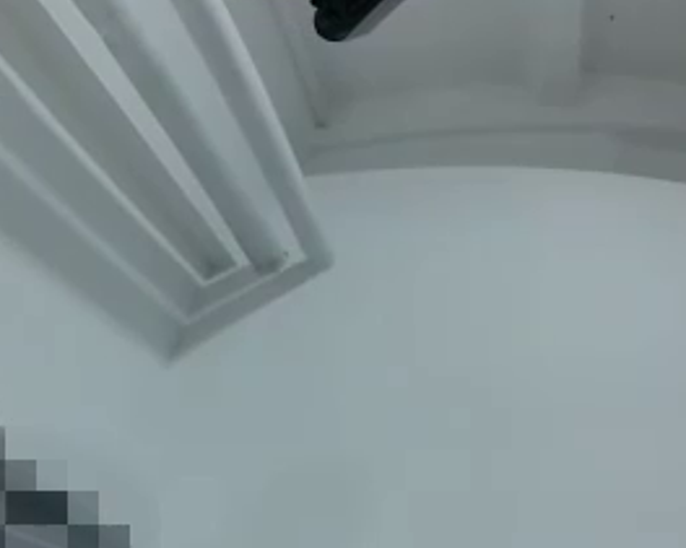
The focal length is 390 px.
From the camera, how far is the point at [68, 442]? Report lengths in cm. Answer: Somewhere near 95.0 centimetres.
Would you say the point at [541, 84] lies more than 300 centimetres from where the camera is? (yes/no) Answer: No.
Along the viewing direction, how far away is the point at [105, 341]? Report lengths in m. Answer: It's 1.148 metres away.
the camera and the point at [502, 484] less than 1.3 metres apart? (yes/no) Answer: Yes.
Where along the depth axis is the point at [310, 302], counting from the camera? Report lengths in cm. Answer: Maybe 136.1 centimetres.
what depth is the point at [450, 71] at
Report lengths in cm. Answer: About 227.5 centimetres from the camera.
